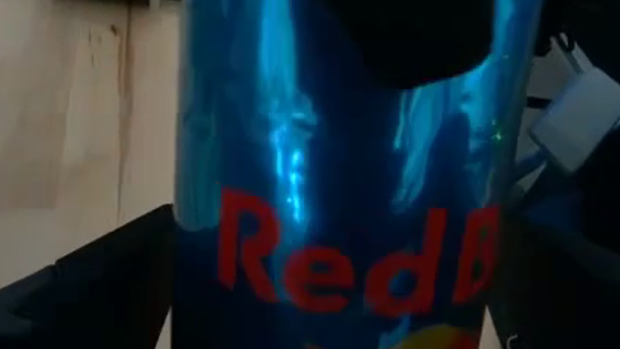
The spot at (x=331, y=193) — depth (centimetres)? 6 centimeters
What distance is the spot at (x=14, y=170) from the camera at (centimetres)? 38 centimeters
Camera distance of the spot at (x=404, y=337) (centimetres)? 7 centimeters
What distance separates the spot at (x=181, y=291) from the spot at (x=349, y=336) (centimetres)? 3 centimeters
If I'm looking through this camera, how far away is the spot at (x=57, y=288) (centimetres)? 7 centimeters
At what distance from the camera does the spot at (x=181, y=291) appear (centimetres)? 8 centimeters
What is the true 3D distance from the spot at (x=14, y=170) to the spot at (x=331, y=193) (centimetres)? 40 centimeters
